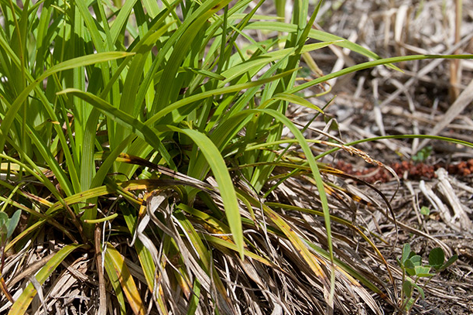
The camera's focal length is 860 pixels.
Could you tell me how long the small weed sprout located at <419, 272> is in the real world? 38 millimeters.
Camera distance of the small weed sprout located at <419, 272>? 437 millimeters.
